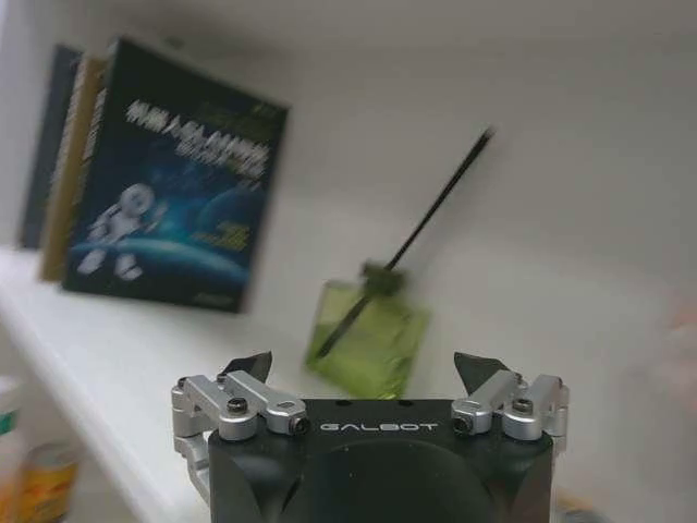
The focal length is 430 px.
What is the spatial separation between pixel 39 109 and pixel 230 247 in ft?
0.981

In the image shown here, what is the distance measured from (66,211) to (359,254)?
0.304 m

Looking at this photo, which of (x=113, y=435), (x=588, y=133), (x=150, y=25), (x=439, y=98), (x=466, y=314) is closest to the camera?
(x=113, y=435)

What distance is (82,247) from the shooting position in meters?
0.421

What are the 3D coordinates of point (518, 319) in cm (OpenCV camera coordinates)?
(13.6, 4.3, 32.9)

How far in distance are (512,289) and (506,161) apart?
0.341 feet

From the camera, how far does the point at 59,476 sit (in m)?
0.539

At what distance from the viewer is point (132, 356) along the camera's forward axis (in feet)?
1.077

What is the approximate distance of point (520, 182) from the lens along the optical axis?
33.8 cm

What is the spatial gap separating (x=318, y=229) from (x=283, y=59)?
0.746 ft

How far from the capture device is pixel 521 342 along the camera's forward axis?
0.326m

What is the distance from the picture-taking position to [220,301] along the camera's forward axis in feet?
1.644

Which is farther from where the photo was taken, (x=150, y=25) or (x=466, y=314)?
(x=150, y=25)

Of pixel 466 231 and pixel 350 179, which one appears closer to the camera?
pixel 466 231

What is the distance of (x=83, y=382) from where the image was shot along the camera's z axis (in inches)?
10.64

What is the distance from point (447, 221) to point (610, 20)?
17.9 cm

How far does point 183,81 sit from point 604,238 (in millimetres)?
422

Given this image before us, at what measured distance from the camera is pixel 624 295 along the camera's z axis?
0.287 metres

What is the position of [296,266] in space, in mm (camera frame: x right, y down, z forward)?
(-53, 3, 482)

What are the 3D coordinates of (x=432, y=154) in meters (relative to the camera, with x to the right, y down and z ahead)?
(0.082, -0.100, 0.388)

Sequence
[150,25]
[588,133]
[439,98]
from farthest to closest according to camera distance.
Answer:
[150,25] > [439,98] > [588,133]

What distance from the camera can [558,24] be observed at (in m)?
0.302

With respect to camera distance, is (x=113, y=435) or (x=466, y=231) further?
(x=466, y=231)
